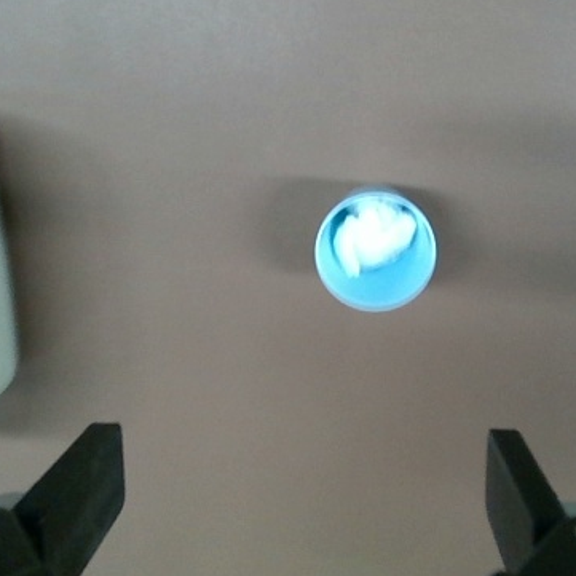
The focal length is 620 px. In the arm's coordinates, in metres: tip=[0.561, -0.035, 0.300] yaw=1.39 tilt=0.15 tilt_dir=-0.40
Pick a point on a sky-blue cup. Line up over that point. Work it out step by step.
Sky-blue cup: at (383, 286)
Spot straight below the gripper: (343, 225)
Offset right in the picture ≈ 0.028 m
Offset up in the picture ≈ -0.039 m
Picture right, in the arm's axes = (cos(yaw), sin(yaw)) = (cos(1.39), sin(1.39)) = (0.180, 0.984)
Picture up, in the arm's axes = (-sin(yaw), cos(yaw)) = (-0.984, 0.180)
Move = offset right × picture right + offset up × picture up = 0.028 × (0.180, 0.984) + (-0.039) × (-0.984, 0.180) = (0.043, 0.021) m
Target = tip + move = (0.561, -0.035) + (0.043, 0.021) = (0.604, -0.014) m
Distance to move = √(0.043² + 0.021²) = 0.048 m
Lined up before moving (within 0.02 m)? 0.048 ≥ 0.02, so no
